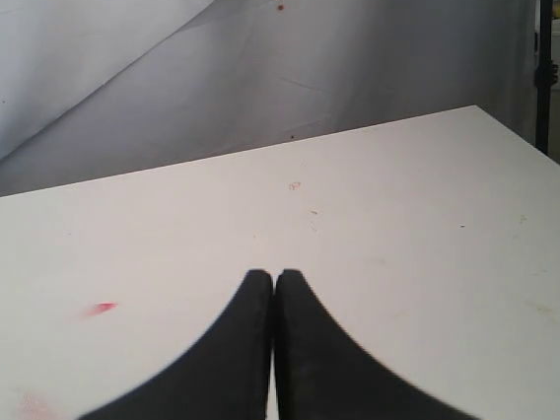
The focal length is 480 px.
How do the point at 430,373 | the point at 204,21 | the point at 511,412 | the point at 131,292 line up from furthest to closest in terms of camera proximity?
the point at 204,21 → the point at 131,292 → the point at 430,373 → the point at 511,412

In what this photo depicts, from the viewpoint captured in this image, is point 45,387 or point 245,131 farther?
point 245,131

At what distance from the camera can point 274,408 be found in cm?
34.3

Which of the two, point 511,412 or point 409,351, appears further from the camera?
point 409,351

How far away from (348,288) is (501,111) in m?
0.748

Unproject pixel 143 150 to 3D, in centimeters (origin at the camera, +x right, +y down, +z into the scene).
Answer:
(-28.4, -12.4, 100.1)

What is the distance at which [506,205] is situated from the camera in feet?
1.649

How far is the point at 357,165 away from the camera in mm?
623

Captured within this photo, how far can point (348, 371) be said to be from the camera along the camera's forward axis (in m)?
0.073

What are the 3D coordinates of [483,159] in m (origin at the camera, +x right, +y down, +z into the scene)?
(0.242, -0.061, 0.587)

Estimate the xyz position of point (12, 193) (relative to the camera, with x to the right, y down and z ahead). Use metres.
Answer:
(-0.568, -0.035, 1.025)

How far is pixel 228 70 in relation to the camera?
0.932 m

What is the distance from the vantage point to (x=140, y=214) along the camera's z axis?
1.970ft

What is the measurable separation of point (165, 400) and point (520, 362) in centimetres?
34.7

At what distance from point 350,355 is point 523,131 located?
1.086 metres

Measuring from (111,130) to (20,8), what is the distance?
0.859ft

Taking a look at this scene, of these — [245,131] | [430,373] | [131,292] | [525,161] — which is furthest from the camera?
[245,131]

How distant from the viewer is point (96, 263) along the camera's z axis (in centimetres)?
52.4

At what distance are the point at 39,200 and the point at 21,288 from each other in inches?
8.12

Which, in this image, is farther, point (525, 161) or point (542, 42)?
point (542, 42)

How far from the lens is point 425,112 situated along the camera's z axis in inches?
39.79

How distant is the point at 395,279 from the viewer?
17.13 inches

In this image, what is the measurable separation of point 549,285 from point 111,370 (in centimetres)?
35.9
